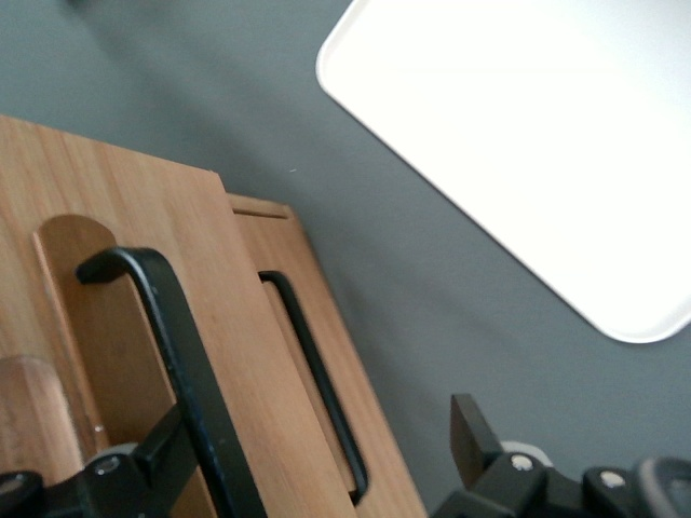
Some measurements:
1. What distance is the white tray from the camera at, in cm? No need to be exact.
33
